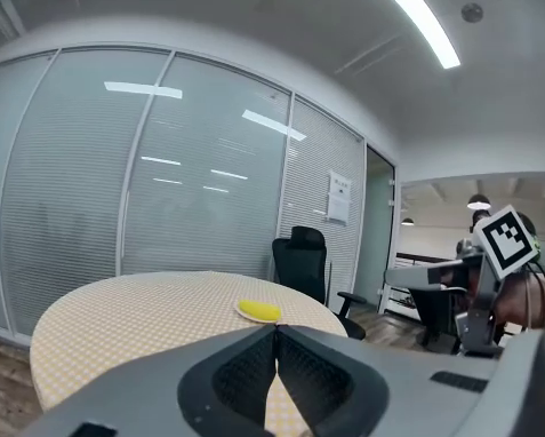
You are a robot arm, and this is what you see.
### Along the viewing direction, how far away is the spot at (x=187, y=181)? Reply in plain English.
The depth is 106.2cm.

### Along the viewing direction, how far away is the spot at (x=405, y=319)? Reply in plain English.
The depth is 191.8cm.

### Along the viewing direction, how far away is the spot at (x=424, y=222)? Reply in plain English.
The depth is 272.6cm.

### Along the viewing direction, how far away is the spot at (x=203, y=142)? Reply in plain English.
The depth is 111.7cm.

